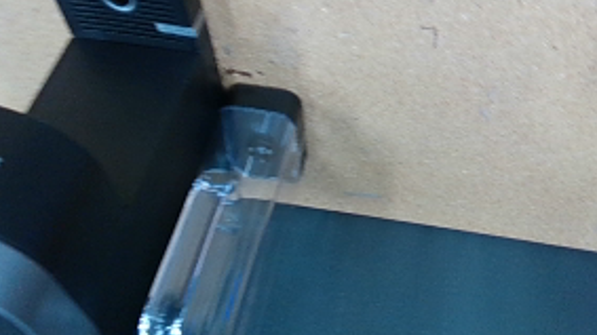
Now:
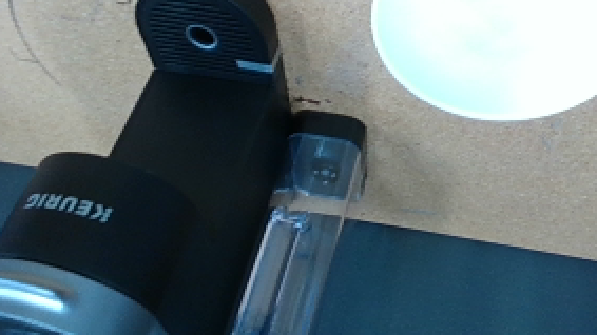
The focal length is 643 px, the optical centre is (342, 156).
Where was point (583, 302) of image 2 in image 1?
[531, 285]
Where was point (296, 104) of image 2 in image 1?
[227, 76]
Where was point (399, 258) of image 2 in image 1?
[344, 244]
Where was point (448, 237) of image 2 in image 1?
[394, 222]
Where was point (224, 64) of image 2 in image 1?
[143, 28]
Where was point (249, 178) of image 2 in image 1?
[169, 147]
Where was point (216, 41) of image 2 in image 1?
[133, 1]
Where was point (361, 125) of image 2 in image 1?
[296, 98]
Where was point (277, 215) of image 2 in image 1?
[199, 184]
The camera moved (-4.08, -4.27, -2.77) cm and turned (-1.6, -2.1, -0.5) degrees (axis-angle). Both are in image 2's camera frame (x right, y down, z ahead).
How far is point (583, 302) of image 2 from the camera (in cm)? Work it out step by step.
Same point in image 1: (531, 285)
Lens distortion: small
With the camera's turn undone = (531, 285) rotated by (1.6, 2.1, 0.5) degrees = (555, 270)
Shift in y = 270 - 302 = -32 px
Pixels from centre = 270 - 156 = 114 px
Depth = (focal length * move down - pixels from centre * move ahead) / shift = (643 * (-4.27) - 114 * (-2.77)) / (-32) = (-2745.61 - (-315.78)) / (-32) = -2429.83 / (-32) = 75.9 cm
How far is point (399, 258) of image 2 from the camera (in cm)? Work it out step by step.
Same point in image 1: (344, 244)
Lens distortion: small
With the camera's turn undone = (344, 244) rotated by (1.6, 2.1, 0.5) degrees = (367, 226)
Shift in x = 367 - 399 = -32 px
Pixels from centre = 367 - 342 = 25 px
Depth = (focal length * move right - pixels from centre * move ahead) / shift = (643 * (-4.08) - 25 * (-2.77)) / (-32) = (-2623.44 - (-69.25)) / (-32) = -2554.19 / (-32) = 79.8 cm
